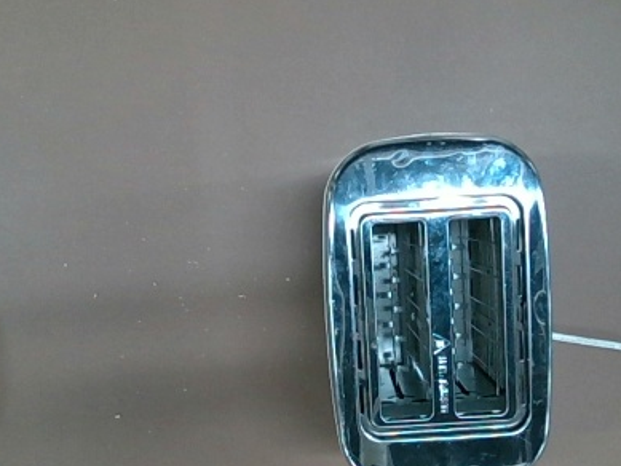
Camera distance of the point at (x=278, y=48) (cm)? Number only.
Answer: 60.0
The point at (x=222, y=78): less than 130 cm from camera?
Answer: yes
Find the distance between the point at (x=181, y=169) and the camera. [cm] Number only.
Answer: 60.8
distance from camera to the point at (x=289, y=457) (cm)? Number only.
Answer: 61.1
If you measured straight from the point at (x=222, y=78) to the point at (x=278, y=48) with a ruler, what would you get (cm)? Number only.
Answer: 6.1
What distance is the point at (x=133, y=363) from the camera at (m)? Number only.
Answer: 0.615
